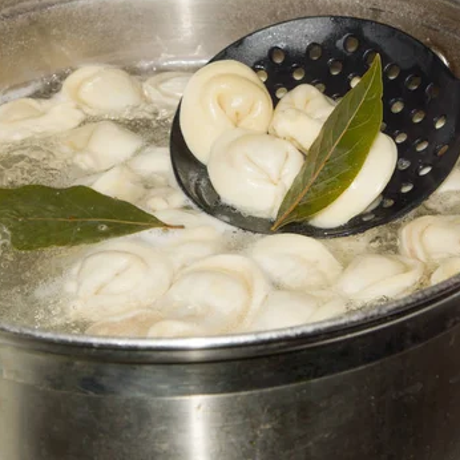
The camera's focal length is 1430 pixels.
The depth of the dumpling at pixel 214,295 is 43.2 cm.
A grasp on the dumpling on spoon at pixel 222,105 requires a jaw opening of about 3.3 cm.
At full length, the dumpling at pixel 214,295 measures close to 3.8 cm.
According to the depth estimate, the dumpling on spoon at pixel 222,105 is 49.9 cm from the camera.
